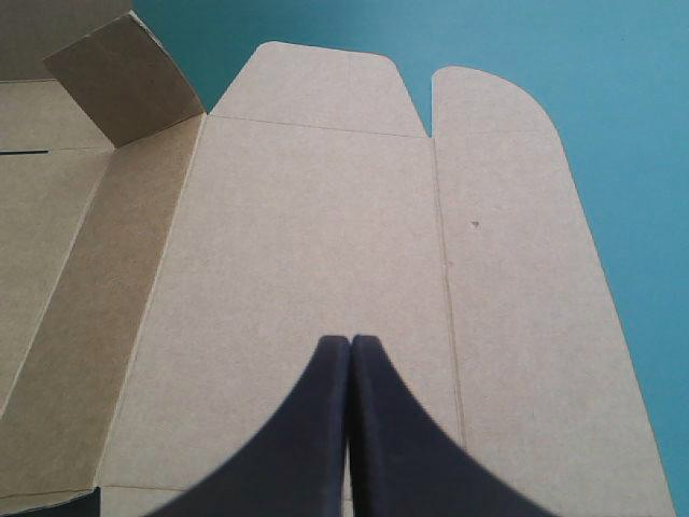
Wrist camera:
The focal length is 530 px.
**Tell me the along-axis distance from the gripper's tips to the flat box at x=312, y=237.
1) 23.2 centimeters
2) 13.6 centimeters**
1

**how far sideways is the flat box at x=312, y=237 from the tool tip
1) 2.3 centimeters left
2) 2.3 centimeters right**
1

